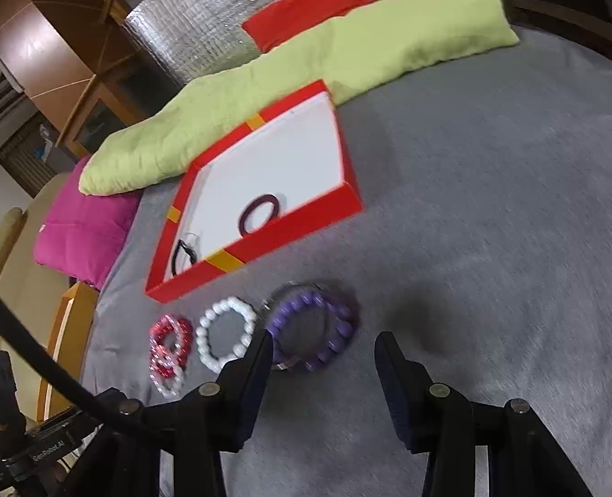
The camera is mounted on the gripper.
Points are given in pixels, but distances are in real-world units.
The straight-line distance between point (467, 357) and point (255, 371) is 10.0 cm.
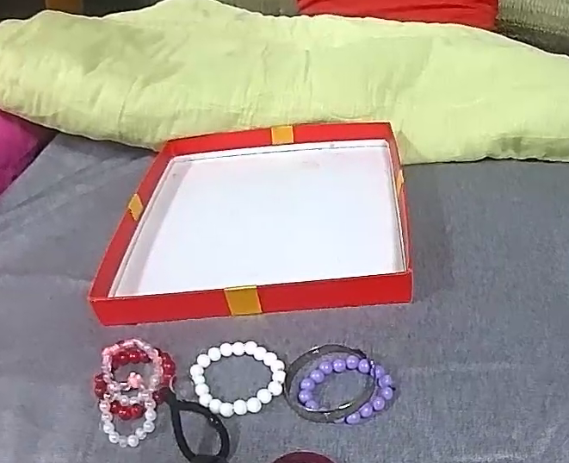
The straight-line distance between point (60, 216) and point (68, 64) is 19.2 cm.
